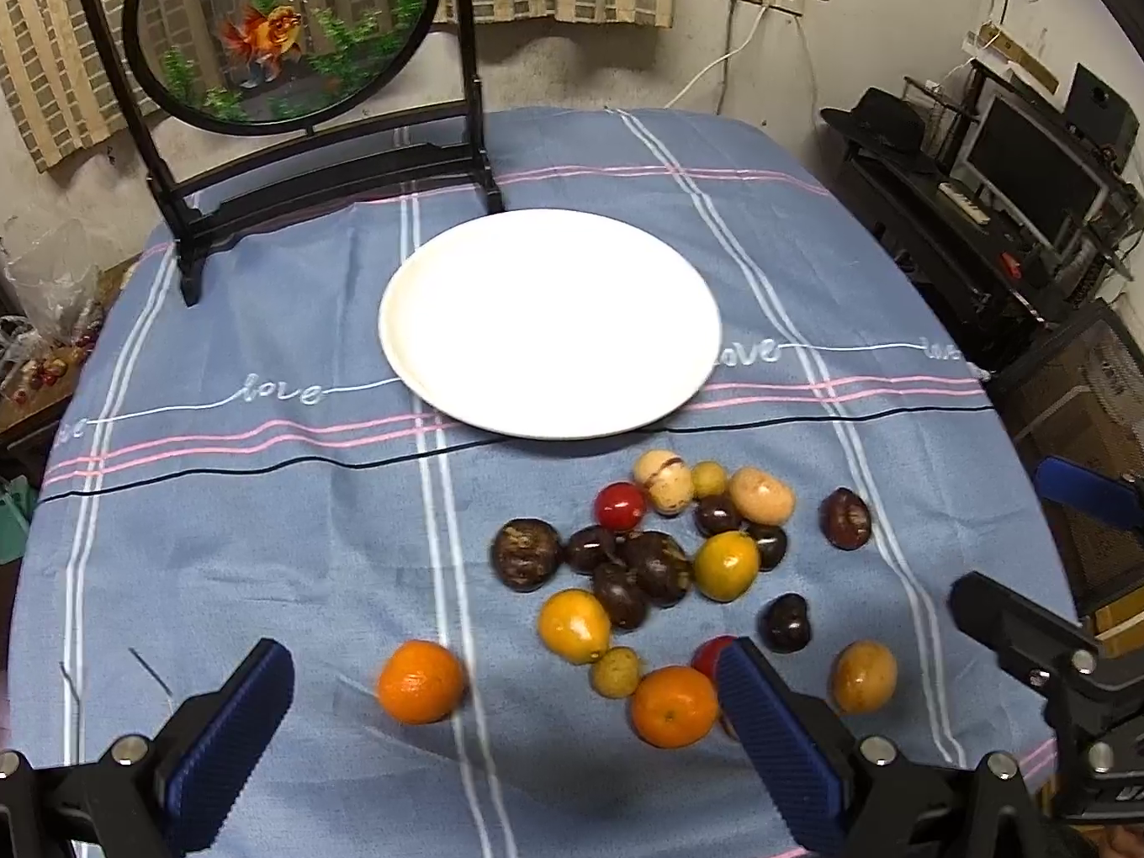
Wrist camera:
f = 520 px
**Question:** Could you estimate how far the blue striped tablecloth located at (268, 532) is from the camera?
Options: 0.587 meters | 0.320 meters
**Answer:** 0.320 meters

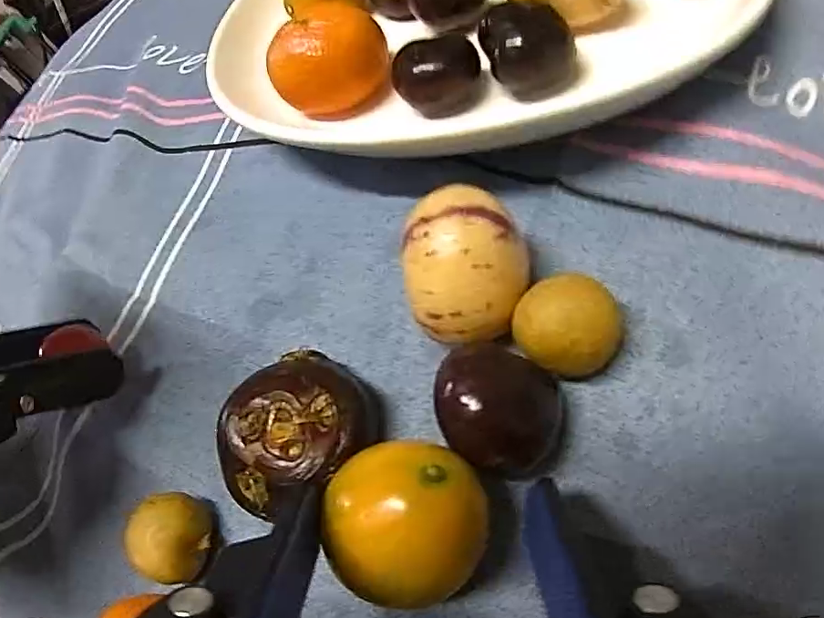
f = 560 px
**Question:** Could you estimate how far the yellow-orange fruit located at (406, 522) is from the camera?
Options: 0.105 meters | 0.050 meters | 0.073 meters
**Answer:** 0.105 meters

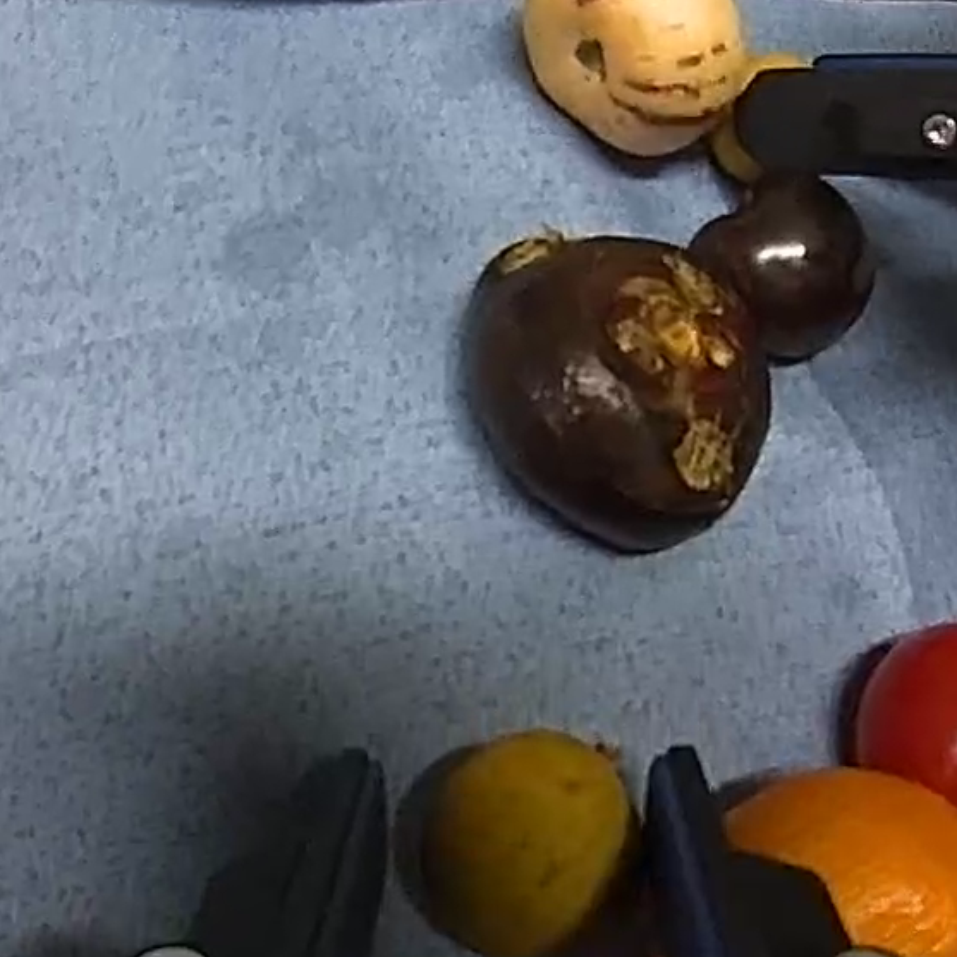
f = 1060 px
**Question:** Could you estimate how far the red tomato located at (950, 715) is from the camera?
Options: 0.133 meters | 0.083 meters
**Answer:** 0.133 meters

